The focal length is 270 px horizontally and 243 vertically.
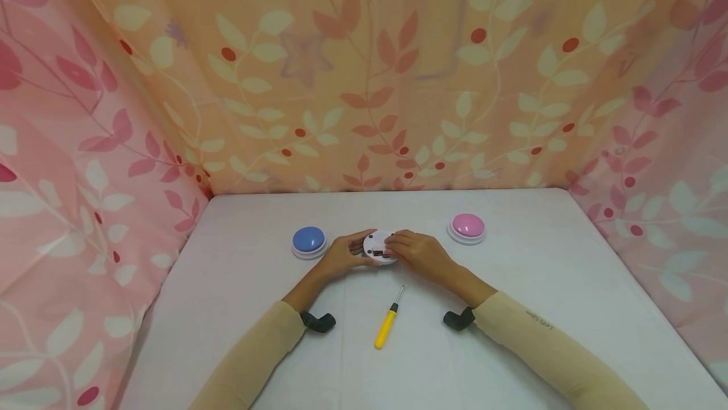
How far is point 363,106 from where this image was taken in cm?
56.3

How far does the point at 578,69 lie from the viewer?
0.501m

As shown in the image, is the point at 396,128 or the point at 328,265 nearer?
the point at 328,265

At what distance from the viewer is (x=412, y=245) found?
49.9 centimetres

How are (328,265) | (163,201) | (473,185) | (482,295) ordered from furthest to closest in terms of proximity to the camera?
(473,185), (163,201), (328,265), (482,295)

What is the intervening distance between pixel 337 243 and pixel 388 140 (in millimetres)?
290

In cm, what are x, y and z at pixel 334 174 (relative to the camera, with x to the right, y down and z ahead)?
(-8.3, -9.2, 72.2)

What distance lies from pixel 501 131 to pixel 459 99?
5.76 inches

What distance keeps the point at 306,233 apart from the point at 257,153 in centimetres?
25.1

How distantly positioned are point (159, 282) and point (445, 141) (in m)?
0.723

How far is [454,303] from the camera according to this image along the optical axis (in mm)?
524

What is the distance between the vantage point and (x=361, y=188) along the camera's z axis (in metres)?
0.765

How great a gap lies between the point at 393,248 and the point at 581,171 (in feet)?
1.885

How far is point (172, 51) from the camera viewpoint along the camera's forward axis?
46.3 centimetres

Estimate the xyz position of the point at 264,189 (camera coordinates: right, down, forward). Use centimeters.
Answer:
(-29.0, -4.8, 76.8)

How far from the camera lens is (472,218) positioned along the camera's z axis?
0.655 metres

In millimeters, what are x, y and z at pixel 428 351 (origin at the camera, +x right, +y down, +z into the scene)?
(110, 285, 468)

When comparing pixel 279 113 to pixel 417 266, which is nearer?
pixel 417 266

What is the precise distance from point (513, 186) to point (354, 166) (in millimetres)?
453

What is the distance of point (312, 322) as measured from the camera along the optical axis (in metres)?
0.478

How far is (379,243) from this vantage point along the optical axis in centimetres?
58.0

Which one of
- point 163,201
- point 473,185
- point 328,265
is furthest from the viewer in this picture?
point 473,185

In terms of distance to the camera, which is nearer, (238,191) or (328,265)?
(328,265)
